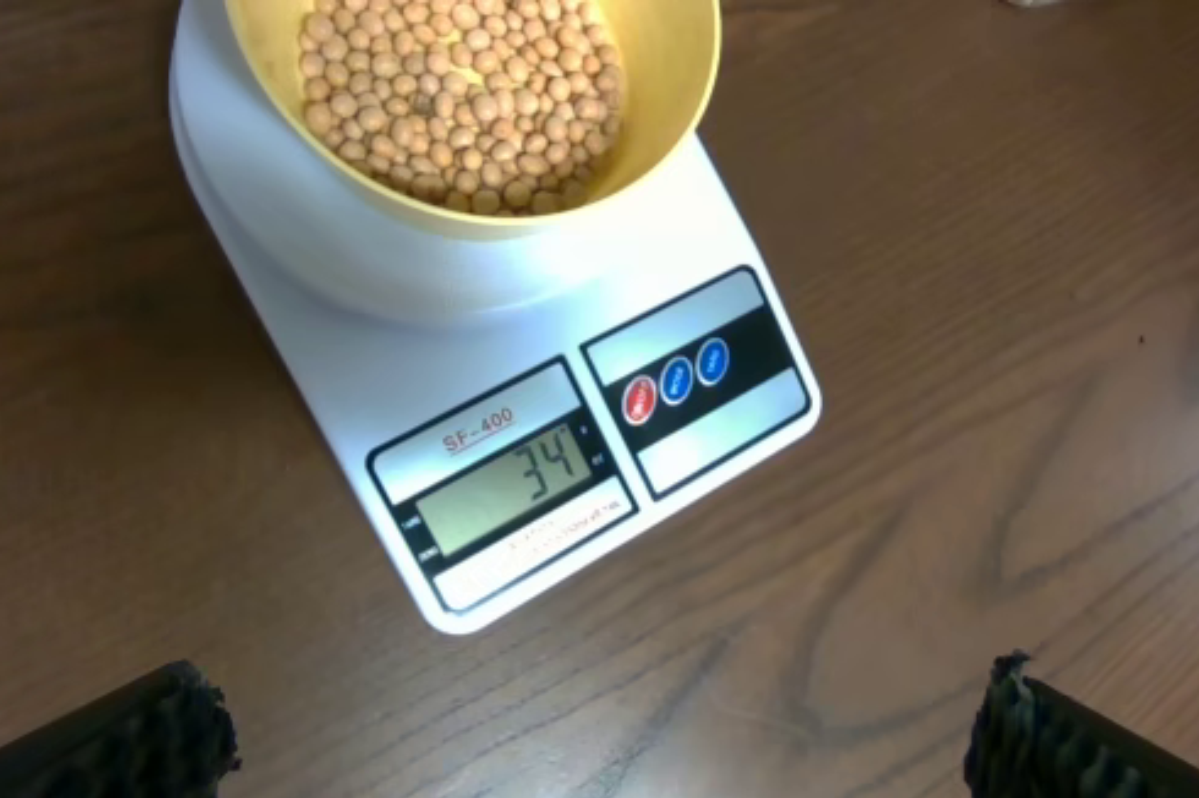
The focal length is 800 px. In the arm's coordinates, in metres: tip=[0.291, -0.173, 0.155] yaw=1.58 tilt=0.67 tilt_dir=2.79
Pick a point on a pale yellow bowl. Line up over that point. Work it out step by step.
Pale yellow bowl: pixel (679, 59)
Where the gripper would land: (469, 632)
Gap right in the picture: about 0.044 m
Gap up in the picture: about 0.154 m
Picture right, in the arm's axes = (cos(yaw), sin(yaw)) = (cos(1.58), sin(1.58)) = (-0.009, 1.000)
Picture up, in the arm's axes = (-sin(yaw), cos(yaw)) = (-1.000, -0.009)
Move = gap right * picture right + gap up * picture up = 0.044 * (-0.009, 1.000) + 0.154 * (-1.000, -0.009) = (-0.154, 0.043) m
Target = tip + move = (0.291, -0.173) + (-0.154, 0.043) = (0.137, -0.130) m
Length of the move = sqrt((-0.154)^2 + 0.043^2) = 0.160 m
Lined up already (within 0.02 m)? 0.160 >= 0.02, so no
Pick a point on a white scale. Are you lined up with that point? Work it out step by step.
White scale: pixel (554, 378)
Where the gripper would land: (469, 632)
Gap right in the picture: about 0.023 m
Gap up in the picture: about 0.077 m
Picture right, in the arm's axes = (cos(yaw), sin(yaw)) = (cos(1.58), sin(1.58)) = (-0.009, 1.000)
Picture up, in the arm's axes = (-sin(yaw), cos(yaw)) = (-1.000, -0.009)
Move = gap right * picture right + gap up * picture up = 0.023 * (-0.009, 1.000) + 0.077 * (-1.000, -0.009) = (-0.077, 0.022) m
Target = tip + move = (0.291, -0.173) + (-0.077, 0.022) = (0.214, -0.151) m
Length of the move = sqrt((-0.077)^2 + 0.022^2) = 0.080 m
Lined up (within 0.02 m)? 0.080 >= 0.02, so no
